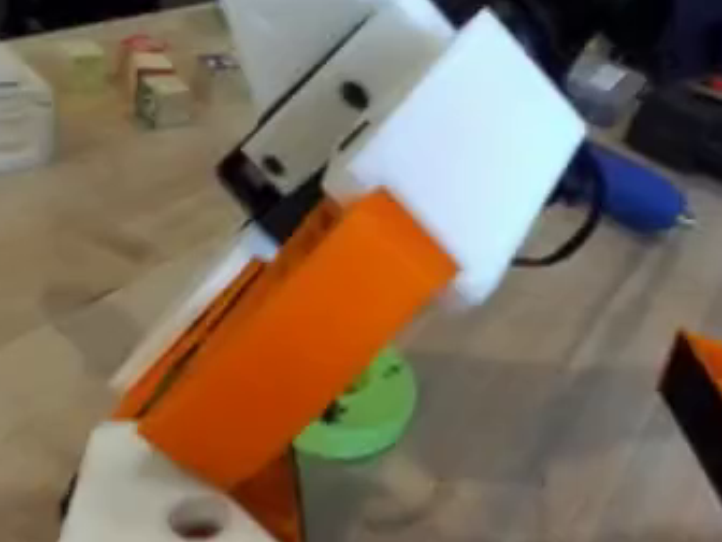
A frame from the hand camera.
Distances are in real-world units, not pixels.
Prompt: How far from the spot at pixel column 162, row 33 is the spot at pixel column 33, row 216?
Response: approx. 36.7 cm

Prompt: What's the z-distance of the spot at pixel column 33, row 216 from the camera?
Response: approx. 46.9 cm

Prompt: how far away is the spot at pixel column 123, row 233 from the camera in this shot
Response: approx. 47.8 cm

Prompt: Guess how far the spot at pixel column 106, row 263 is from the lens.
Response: approx. 44.9 cm

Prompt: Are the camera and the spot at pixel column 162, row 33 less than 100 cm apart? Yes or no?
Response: yes

